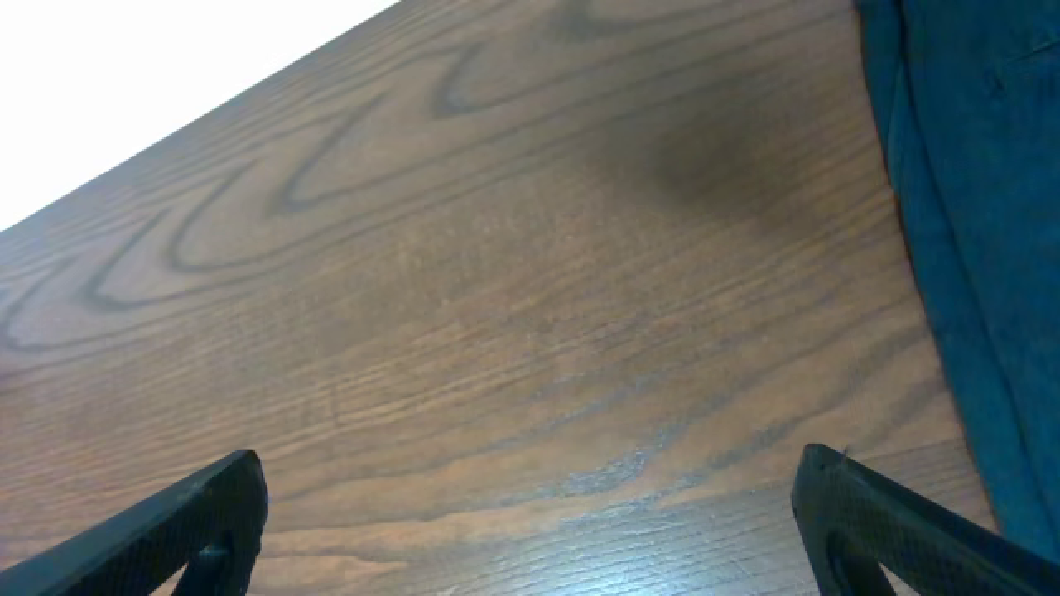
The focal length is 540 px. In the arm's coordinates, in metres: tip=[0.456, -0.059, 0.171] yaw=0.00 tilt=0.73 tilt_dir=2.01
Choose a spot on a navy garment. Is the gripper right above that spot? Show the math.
Navy garment: pixel (963, 55)
Going straight down, the gripper lands at: (656, 444)
Gap right in the picture ≈ 0.140 m
Gap up in the picture ≈ 0.167 m
Picture right, in the arm's axes = (cos(yaw), sin(yaw)) = (cos(0.00), sin(0.00)) = (1.000, 0.000)
Picture up, in the arm's axes = (-sin(yaw), cos(yaw)) = (0.000, 1.000)
Move = gap right × picture right + gap up × picture up = 0.140 × (1.000, 0.000) + 0.167 × (0.000, 1.000) = (0.140, 0.167) m
Target = tip + move = (0.456, -0.059) + (0.140, 0.167) = (0.596, 0.108) m
Distance to move = √(0.140² + 0.167²) = 0.218 m
Lined up (within 0.02 m)? 0.218 ≥ 0.02, so no
